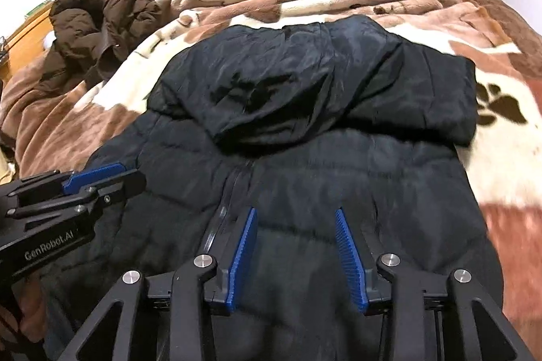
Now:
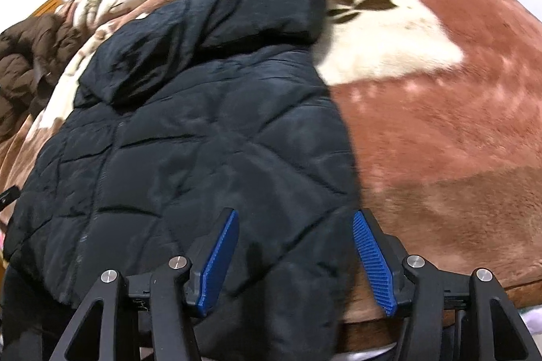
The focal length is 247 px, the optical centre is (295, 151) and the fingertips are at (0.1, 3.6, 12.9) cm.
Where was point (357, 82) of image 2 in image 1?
[490, 205]
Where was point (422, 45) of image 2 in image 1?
out of view
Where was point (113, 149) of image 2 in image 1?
[220, 210]
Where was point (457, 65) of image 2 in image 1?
out of view
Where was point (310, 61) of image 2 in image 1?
[465, 178]
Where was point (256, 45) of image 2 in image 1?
[411, 135]
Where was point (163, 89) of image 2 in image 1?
[296, 152]
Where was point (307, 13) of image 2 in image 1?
[468, 115]
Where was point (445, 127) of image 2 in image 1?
out of view
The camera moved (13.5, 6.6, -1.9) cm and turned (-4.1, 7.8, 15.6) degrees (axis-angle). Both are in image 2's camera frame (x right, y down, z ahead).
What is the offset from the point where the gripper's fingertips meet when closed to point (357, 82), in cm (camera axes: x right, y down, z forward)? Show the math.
In image 1: (490, 205)
Lens distortion: too large to triangulate
Depth by eye ≈ 26.7 cm
Right of the camera ≈ 7.1 cm
Down from the camera ≈ -7.9 cm
From the fingertips = (right, down, depth) - fingertips = (7.1, -7.9, 26.7) - (0.1, 3.6, 12.9) = (7.0, -11.5, 13.8) cm
Would closing now pinch that exact spot? no
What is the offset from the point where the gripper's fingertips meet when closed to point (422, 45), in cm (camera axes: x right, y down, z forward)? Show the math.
In image 1: out of view, so can't triangulate
Depth by eye ≈ 25.7 cm
Right of the camera ≈ 15.9 cm
Down from the camera ≈ -13.2 cm
From the fingertips = (right, down, depth) - fingertips = (15.9, -13.2, 25.7) - (0.1, 3.6, 12.9) = (15.8, -16.8, 12.8) cm
Would closing now pinch that exact spot? no
